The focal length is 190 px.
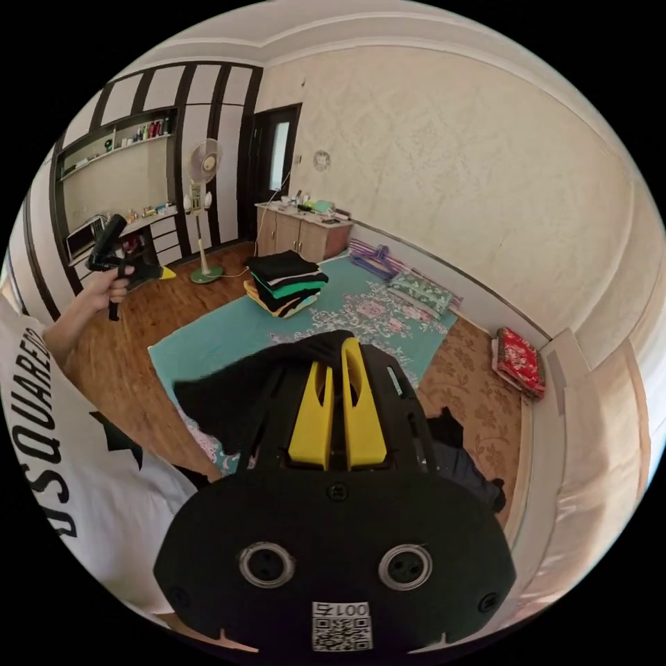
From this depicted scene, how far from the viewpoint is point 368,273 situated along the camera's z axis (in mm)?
1916

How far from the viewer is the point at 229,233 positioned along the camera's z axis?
3.01 meters

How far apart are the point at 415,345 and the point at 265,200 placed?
3199 mm

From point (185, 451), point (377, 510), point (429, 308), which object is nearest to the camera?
point (377, 510)

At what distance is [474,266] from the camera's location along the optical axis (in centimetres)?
145.4

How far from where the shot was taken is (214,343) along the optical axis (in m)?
1.02

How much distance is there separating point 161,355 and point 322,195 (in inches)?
95.14

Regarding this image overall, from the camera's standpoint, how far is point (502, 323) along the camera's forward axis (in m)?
1.48

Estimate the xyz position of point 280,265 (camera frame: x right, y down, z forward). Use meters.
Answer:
(-0.324, -0.433, 1.086)

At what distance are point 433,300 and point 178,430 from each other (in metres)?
2.14

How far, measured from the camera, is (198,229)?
206.1cm

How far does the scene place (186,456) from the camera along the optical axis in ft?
2.63

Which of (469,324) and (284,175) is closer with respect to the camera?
(469,324)

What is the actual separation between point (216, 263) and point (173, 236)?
91.5cm

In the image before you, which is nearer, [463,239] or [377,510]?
[377,510]

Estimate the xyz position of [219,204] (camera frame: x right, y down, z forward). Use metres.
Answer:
(-1.966, -2.275, 2.499)

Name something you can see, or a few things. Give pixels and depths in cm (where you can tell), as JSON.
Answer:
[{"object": "fan", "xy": [197, 202], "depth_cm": 174.0}, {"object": "cabinet", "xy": [297, 239], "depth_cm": 210.2}, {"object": "dark shelving wall", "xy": [118, 187]}, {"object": "glossy wood floor", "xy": [111, 361]}, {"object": "shirt", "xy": [235, 395]}]

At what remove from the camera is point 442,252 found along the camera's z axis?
1.60 m
